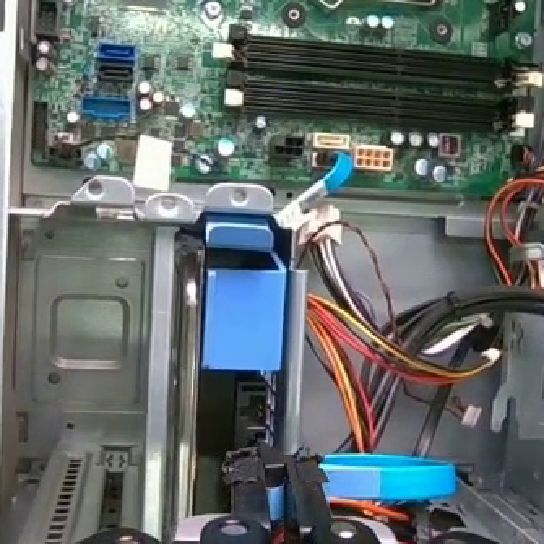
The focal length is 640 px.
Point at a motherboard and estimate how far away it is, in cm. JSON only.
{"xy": [267, 8], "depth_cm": 31.1}
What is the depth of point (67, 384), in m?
0.317
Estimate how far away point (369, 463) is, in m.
0.177
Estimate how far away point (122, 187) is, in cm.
16.1
